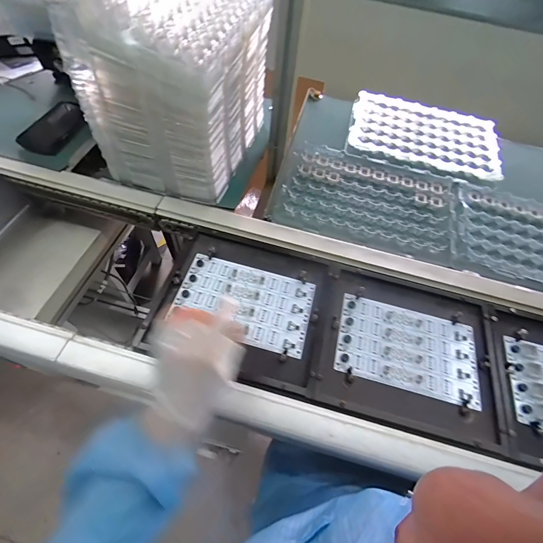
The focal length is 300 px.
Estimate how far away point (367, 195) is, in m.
0.59
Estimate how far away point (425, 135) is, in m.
0.69
